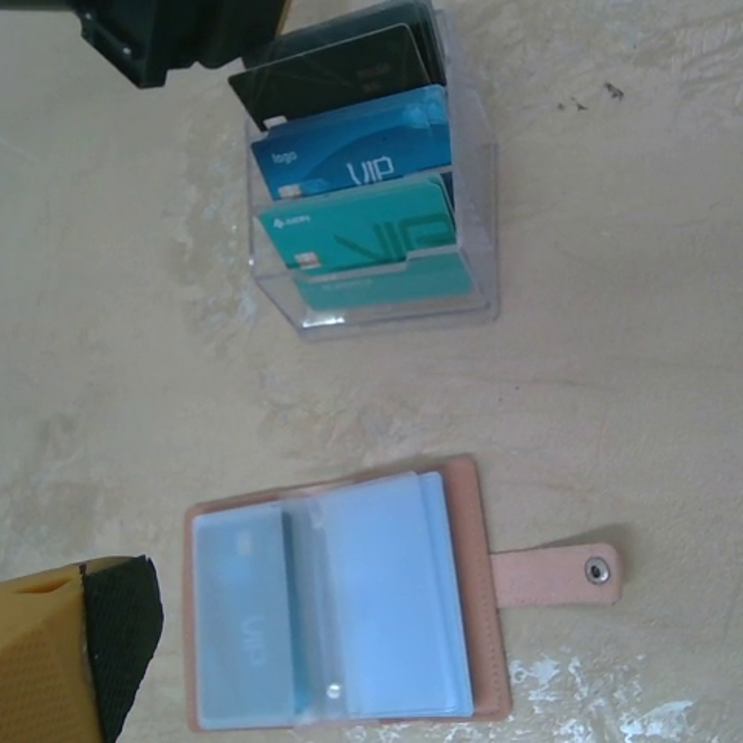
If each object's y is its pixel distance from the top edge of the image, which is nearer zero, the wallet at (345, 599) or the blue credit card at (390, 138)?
The blue credit card
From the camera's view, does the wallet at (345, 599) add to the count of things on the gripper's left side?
Yes
